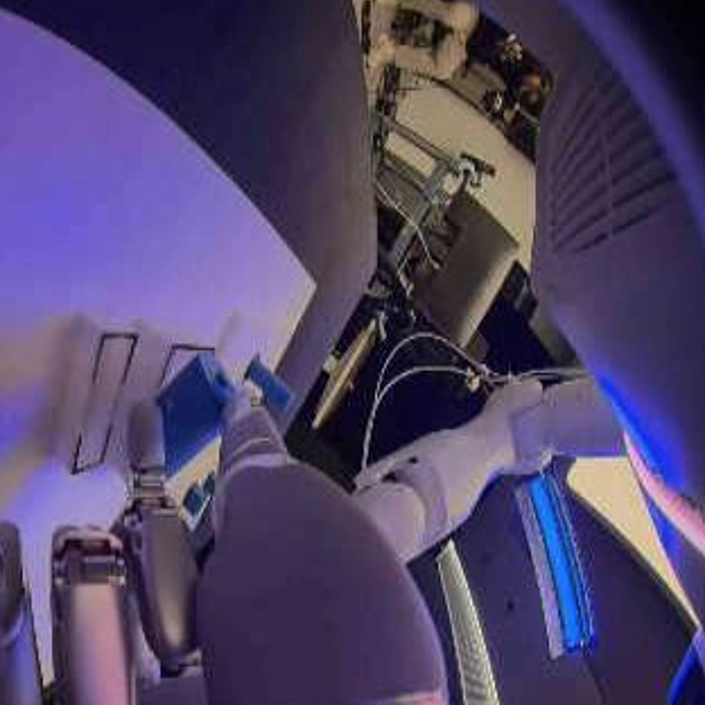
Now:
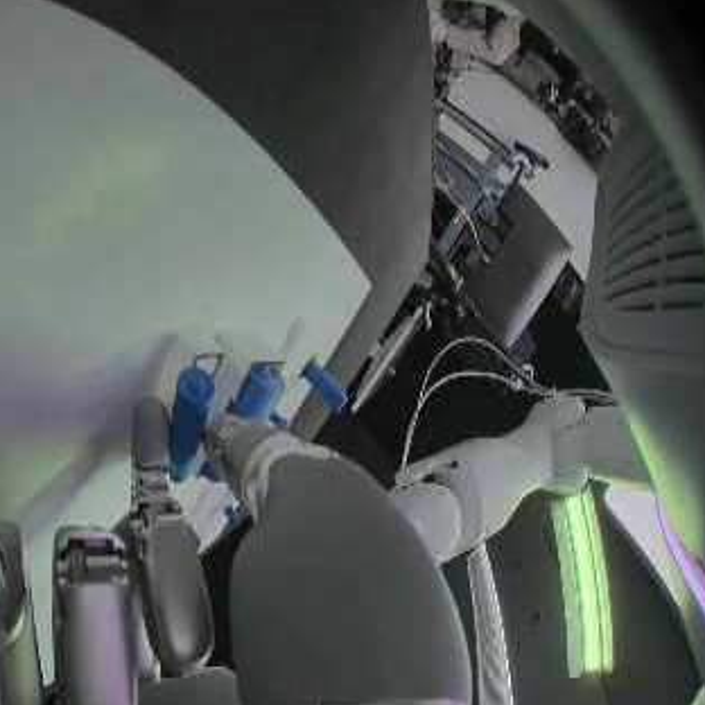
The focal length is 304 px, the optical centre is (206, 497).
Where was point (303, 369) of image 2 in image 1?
[248, 368]
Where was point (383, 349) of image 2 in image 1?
[339, 362]
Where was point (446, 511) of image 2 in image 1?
[409, 509]
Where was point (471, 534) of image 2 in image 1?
[435, 528]
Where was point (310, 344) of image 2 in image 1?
[251, 339]
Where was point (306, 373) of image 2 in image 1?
[251, 374]
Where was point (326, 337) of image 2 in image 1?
[271, 337]
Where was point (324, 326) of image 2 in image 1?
[266, 324]
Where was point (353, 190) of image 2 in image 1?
[284, 178]
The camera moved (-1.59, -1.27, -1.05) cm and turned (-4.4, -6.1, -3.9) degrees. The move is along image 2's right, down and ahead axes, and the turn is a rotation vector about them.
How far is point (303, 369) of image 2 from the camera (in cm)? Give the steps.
Same point in image 1: (248, 368)
Lens distortion: too large to triangulate
Estimated depth ≈ 24.3 cm
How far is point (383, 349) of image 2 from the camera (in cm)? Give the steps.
Same point in image 1: (339, 362)
Lens distortion: too large to triangulate
Estimated depth ≈ 139.1 cm
